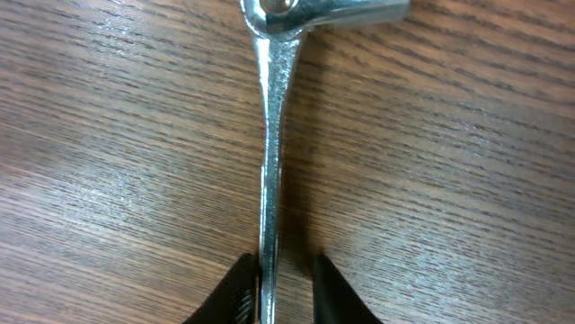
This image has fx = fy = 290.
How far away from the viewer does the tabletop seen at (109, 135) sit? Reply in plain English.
The camera sees the tabletop seen at (109, 135) at a depth of 8.8 cm.
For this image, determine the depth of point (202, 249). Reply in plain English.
The distance from the camera to point (202, 249) is 9.8 cm.
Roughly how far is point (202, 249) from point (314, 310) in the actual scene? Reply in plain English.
The distance separating point (202, 249) and point (314, 310) is roughly 4.1 cm.
